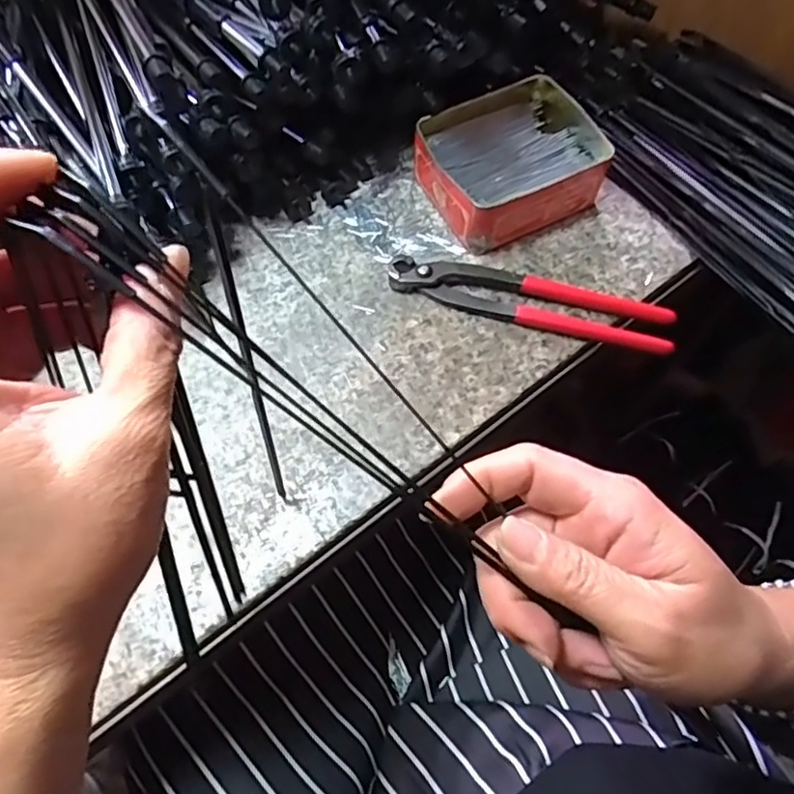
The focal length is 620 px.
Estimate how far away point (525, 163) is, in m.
0.440
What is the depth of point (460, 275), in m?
0.422
